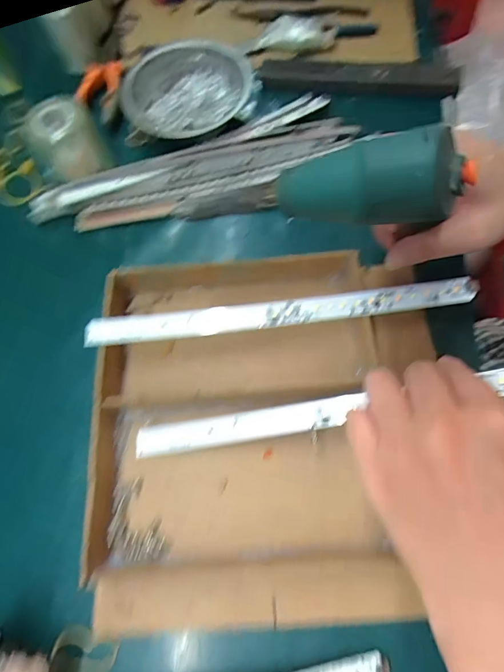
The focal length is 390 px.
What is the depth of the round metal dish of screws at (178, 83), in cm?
38.9
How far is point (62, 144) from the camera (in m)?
0.333
